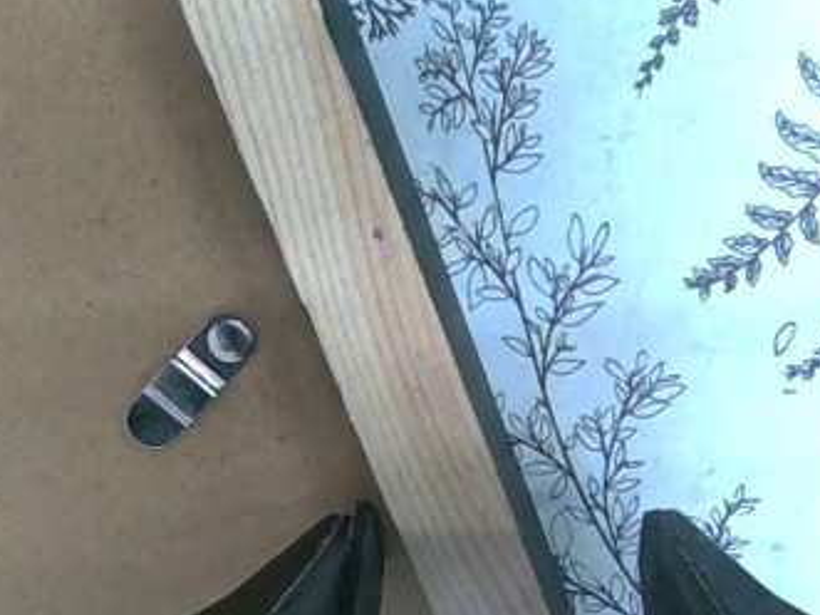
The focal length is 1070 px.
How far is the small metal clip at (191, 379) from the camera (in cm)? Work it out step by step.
Physical size ≈ 2.3 cm
Endpoints: (135, 441), (246, 321)
Apparent size = √((246 − 135)² + (441 − 321)²) = 163 px
Depth = focal length × physical size / apparent size = 1070 × 2.3 / 163 = 15.1 cm
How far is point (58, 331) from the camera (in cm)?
14.2
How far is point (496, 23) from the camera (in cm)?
13.8
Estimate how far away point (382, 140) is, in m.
0.133
